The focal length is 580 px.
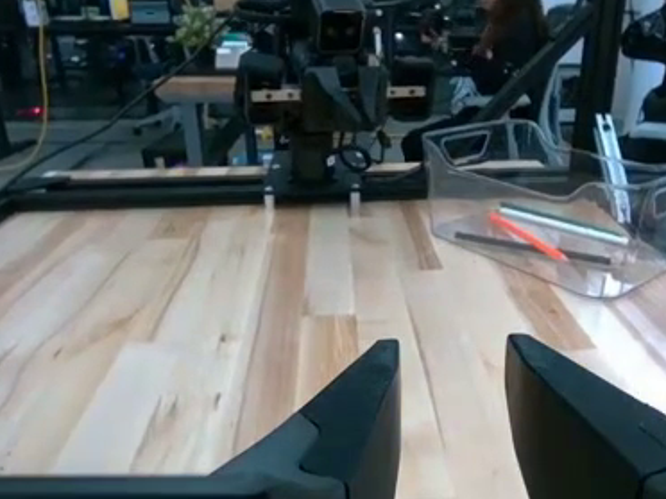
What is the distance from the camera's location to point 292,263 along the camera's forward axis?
583 mm

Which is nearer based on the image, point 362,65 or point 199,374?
point 199,374

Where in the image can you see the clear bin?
(570, 202)

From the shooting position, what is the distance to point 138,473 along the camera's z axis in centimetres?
32.9

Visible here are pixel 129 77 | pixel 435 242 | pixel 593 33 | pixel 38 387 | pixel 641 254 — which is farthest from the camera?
pixel 129 77

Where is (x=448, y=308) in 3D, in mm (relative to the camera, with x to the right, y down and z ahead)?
(99, 50, 485)

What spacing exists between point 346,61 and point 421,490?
0.408m

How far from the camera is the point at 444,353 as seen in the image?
420mm

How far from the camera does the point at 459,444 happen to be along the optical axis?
33.1 cm

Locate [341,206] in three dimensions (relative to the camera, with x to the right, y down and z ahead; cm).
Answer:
(1.2, -5.5, 74.8)

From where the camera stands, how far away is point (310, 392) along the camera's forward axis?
386mm

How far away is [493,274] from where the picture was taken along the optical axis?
54.1cm

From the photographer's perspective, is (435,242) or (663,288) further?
(435,242)

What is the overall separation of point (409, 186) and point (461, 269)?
234 mm

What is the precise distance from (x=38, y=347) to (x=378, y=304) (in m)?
0.262

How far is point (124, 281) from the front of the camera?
0.558 meters

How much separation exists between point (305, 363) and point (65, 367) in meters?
0.170

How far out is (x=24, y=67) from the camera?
13.290 feet
